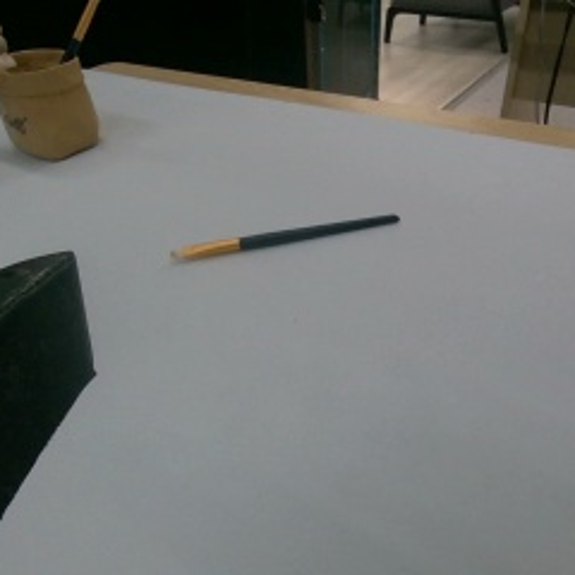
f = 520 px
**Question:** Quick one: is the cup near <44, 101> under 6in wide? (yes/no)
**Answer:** Yes.

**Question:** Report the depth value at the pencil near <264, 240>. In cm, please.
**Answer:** Roughly 33.4cm.

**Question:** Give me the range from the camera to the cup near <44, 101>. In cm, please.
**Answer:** Close to 43.0cm.

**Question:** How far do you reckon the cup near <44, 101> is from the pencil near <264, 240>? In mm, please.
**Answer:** Looks like 249mm.

